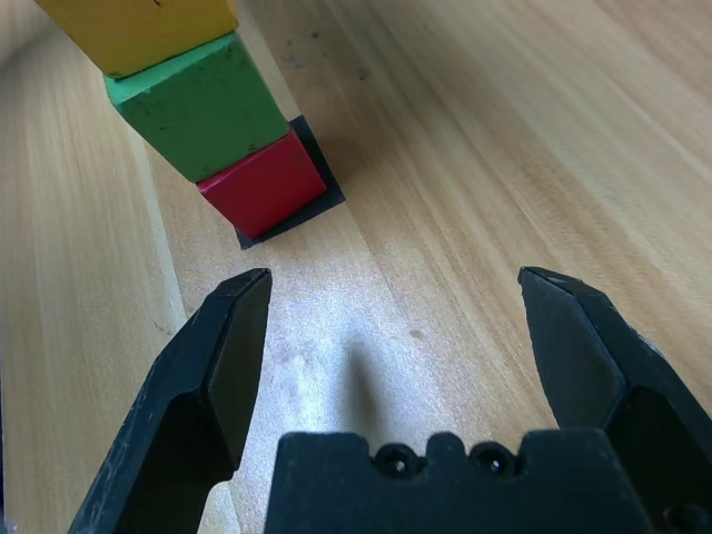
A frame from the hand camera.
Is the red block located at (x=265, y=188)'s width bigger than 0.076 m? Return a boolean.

False

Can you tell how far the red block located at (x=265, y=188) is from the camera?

0.167 m

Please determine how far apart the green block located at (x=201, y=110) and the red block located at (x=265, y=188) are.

0.042 m

